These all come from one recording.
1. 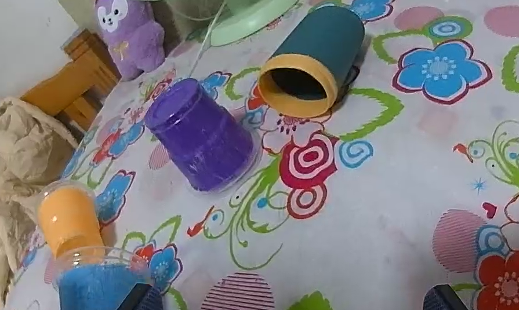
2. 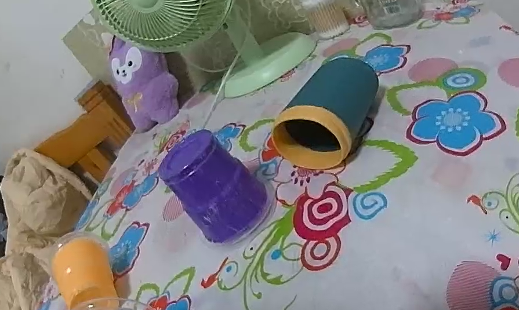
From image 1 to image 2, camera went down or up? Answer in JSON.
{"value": "up"}

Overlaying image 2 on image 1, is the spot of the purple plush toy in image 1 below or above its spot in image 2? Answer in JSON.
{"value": "above"}

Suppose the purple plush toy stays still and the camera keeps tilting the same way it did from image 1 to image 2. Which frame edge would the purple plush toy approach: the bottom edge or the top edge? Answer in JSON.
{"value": "the bottom edge"}

